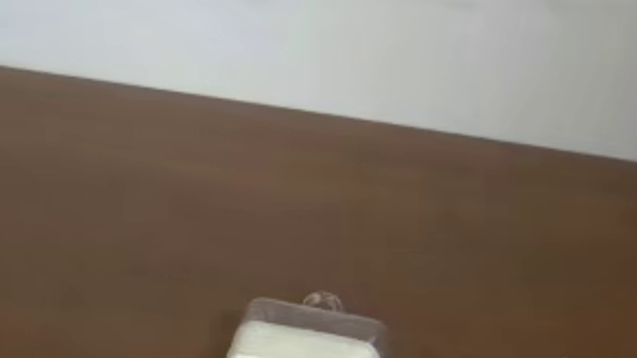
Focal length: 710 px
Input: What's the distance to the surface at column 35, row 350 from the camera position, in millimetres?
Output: 337 mm.
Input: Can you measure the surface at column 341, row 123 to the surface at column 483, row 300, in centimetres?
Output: 24.4 cm.
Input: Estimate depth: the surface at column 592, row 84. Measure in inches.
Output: 24.0 in.
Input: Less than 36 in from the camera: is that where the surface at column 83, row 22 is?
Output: Yes.
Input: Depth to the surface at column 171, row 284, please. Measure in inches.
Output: 15.6 in.
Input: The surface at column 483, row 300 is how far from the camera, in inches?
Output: 16.9 in.
